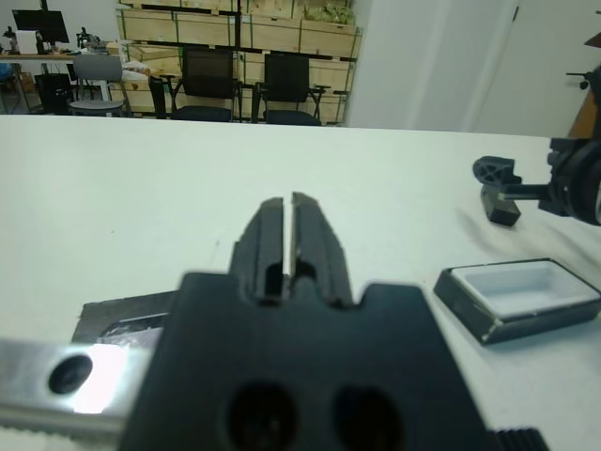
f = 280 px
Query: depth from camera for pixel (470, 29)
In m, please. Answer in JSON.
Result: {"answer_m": 2.1}
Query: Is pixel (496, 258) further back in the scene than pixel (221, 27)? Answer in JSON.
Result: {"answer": false}
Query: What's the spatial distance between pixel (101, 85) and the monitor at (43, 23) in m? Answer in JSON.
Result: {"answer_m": 1.1}
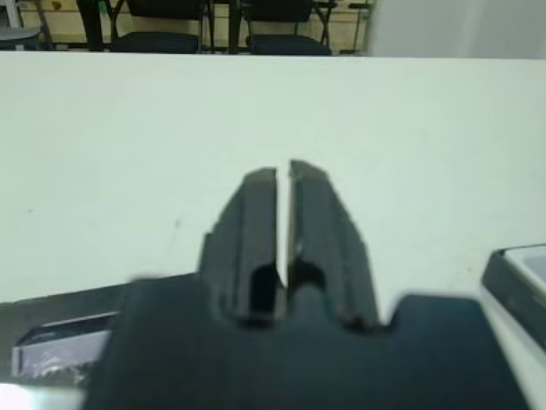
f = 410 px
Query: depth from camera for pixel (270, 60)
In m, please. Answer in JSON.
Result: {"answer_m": 0.6}
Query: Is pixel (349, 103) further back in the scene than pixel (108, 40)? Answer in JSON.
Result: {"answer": false}
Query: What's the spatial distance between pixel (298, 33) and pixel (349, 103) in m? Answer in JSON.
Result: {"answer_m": 2.2}
